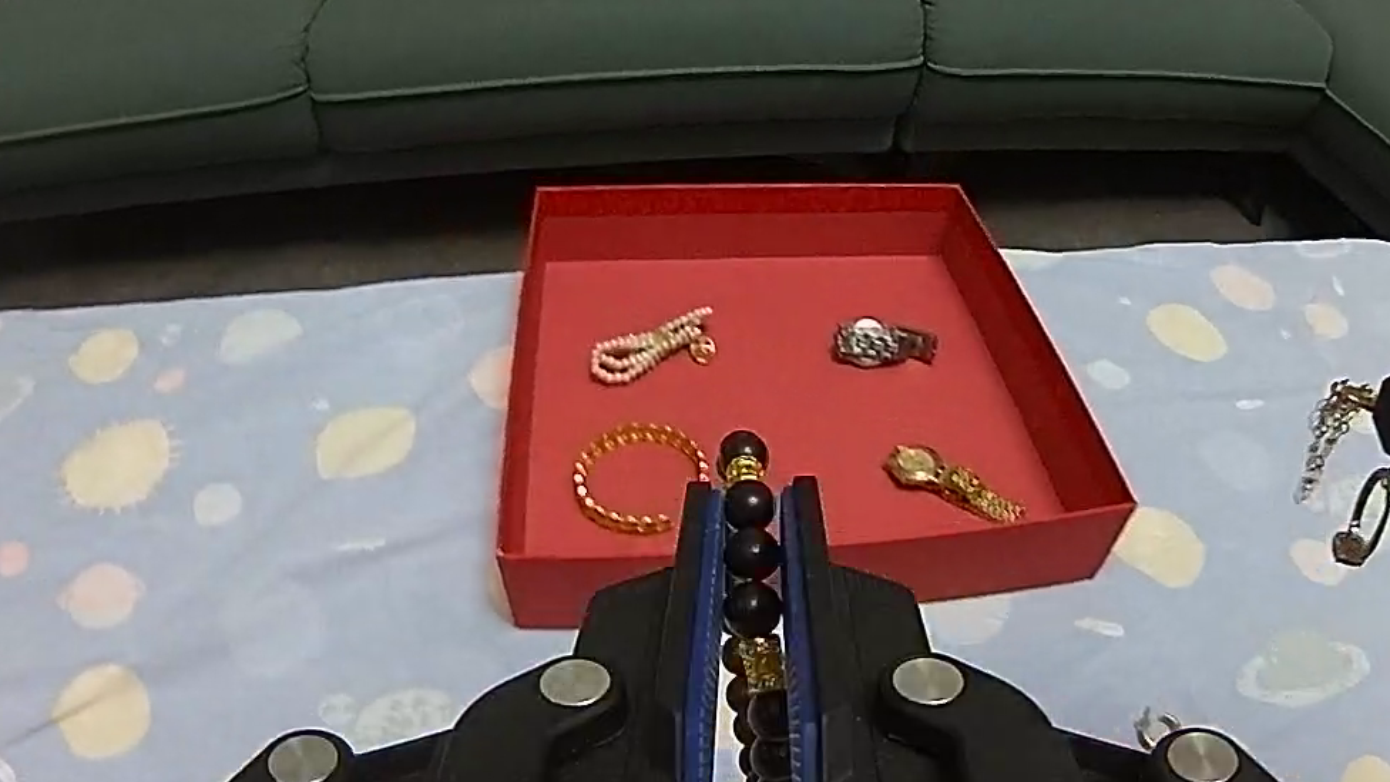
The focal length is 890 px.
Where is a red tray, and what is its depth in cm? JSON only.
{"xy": [782, 265], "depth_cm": 50.3}
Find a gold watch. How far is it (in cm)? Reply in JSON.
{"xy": [925, 470], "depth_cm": 37.8}
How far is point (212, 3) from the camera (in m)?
0.87
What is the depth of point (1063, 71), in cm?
101.5
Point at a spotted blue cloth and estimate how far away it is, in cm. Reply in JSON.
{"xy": [150, 541], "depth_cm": 31.1}
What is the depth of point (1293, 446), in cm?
40.7
